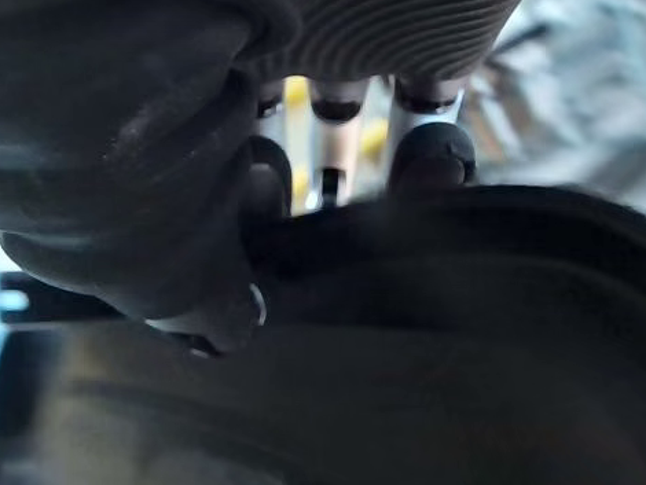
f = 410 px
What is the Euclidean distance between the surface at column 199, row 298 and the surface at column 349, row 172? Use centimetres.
Roughly 10 centimetres in a straight line.
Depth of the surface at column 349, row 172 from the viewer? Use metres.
Around 0.17 metres.
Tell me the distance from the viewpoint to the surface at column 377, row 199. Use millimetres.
109 millimetres, roughly.
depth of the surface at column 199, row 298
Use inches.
It's 3 inches away.
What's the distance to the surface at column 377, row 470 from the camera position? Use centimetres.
11 centimetres or so.
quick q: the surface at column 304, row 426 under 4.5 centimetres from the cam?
No.
